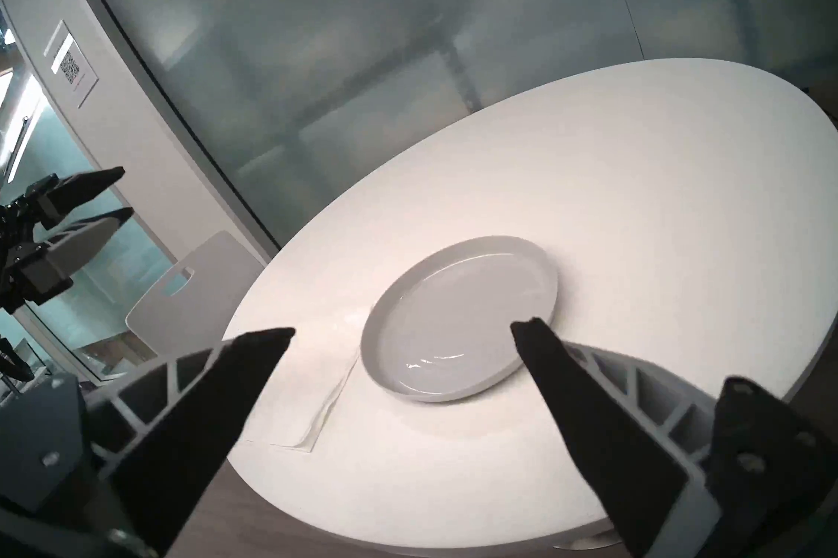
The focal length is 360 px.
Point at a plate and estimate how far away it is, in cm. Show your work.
Location: (459, 321)
Edge pixels: (368, 373), (555, 268)
Apparent size = sqrt((555 - 368)**2 + (373 - 268)**2) = 214 px
True size ~ 18.0 cm
Depth = focal length * true size / apparent size = 360 * 18.0 / 214 = 30.3 cm
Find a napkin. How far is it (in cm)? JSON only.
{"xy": [304, 392], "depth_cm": 34.5}
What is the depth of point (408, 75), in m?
0.991
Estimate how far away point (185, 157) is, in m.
1.208
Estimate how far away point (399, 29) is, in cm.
92.6
